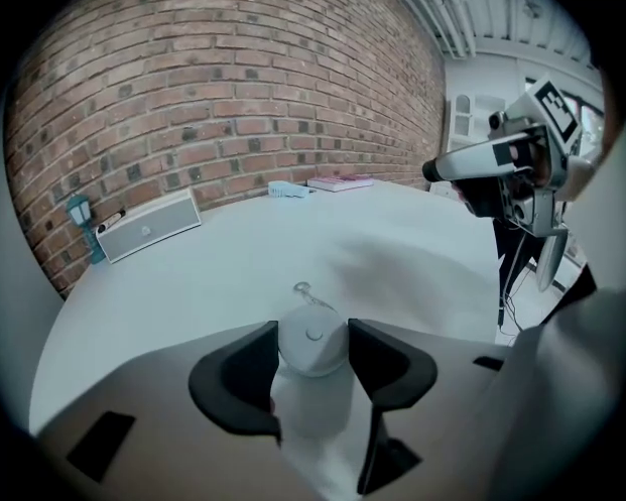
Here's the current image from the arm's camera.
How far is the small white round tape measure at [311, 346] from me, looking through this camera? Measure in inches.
3 in.
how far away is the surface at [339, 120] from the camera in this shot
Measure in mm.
I'd say 529 mm.
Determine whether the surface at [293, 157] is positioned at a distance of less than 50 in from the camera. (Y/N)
Y.
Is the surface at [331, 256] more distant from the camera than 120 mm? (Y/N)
Y.
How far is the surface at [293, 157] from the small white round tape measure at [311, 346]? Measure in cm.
I get 58 cm.
